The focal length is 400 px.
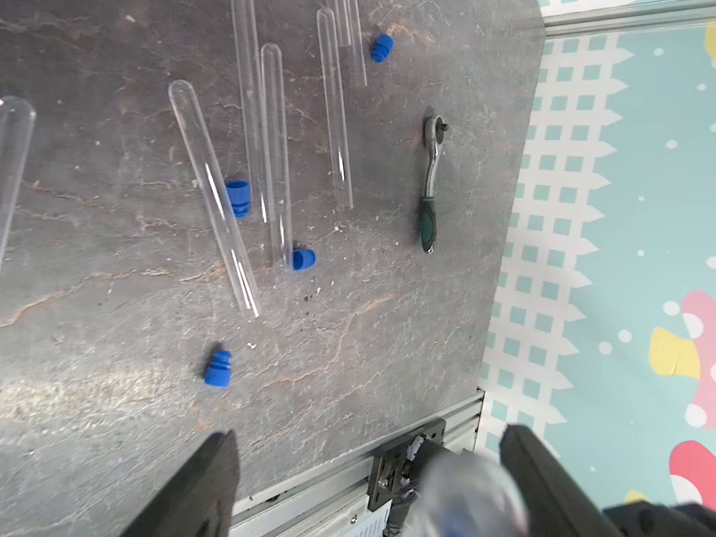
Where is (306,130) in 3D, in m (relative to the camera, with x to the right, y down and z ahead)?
(-0.039, -0.102, 0.304)

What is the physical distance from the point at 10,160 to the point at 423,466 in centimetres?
53.7

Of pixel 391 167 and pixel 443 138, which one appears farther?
pixel 443 138

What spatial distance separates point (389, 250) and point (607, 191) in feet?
1.774

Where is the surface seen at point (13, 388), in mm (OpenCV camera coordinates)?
(-158, 51, 191)

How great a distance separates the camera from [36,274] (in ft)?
0.614

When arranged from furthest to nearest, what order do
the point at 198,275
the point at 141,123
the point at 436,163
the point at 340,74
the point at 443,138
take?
the point at 443,138
the point at 436,163
the point at 340,74
the point at 198,275
the point at 141,123

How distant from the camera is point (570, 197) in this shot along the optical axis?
769 mm

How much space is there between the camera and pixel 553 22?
0.785 meters

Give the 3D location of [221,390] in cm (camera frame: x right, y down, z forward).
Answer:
(-9.5, 7.9, 28.9)

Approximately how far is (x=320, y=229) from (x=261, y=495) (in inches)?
8.31

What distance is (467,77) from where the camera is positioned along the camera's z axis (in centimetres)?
51.6

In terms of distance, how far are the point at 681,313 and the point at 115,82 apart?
82.2 cm

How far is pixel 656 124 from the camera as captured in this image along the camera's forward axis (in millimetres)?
699

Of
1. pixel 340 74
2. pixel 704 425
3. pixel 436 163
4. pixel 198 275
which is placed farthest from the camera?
pixel 704 425

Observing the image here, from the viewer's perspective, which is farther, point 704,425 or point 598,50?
point 598,50

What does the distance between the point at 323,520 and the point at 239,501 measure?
0.451 ft

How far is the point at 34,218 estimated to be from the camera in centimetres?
18.2

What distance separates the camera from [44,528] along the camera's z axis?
215mm

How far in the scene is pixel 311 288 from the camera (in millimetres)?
345

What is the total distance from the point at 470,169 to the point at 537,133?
1.118 ft

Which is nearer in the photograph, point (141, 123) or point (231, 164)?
point (141, 123)

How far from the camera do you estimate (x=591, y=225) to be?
745 mm
